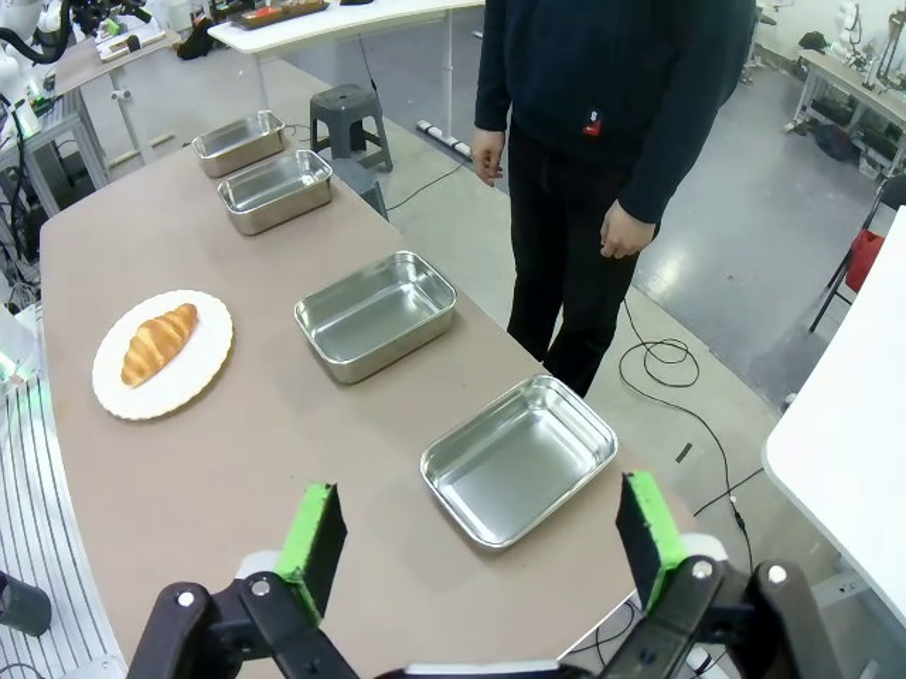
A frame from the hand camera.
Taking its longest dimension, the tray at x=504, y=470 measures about 0.184 m.
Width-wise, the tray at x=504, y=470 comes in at 0.131 m.
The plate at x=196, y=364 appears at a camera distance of 0.614 m.
